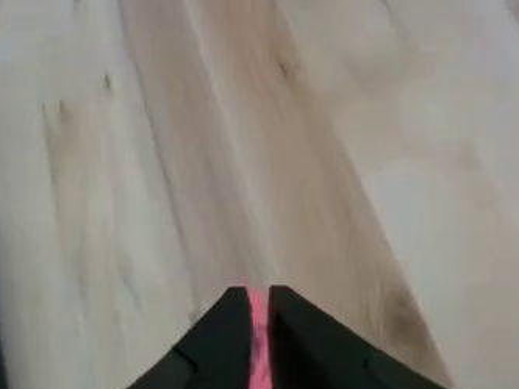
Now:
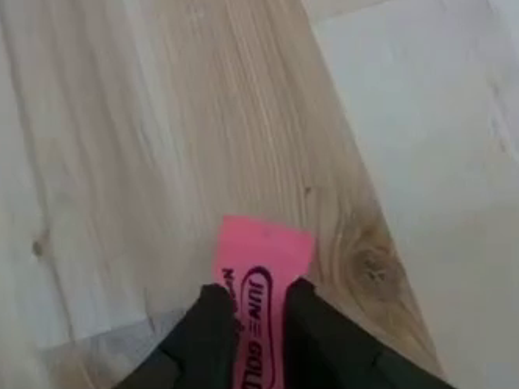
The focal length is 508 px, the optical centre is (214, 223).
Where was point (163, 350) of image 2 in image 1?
on the gripper
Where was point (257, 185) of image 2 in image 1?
hidden
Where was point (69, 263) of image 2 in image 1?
hidden
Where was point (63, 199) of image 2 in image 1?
hidden
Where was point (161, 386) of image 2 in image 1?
on the gripper
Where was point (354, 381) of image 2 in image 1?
on the gripper
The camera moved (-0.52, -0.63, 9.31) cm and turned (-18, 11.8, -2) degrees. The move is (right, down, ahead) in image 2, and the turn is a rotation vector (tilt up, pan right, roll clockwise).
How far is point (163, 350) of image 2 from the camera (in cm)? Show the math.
In image 1: it moves with the camera, so can't triangulate
Estimated depth ≈ 7.5 cm
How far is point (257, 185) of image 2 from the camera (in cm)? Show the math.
In image 1: hidden, so can't triangulate
Estimated depth ≈ 9.7 cm
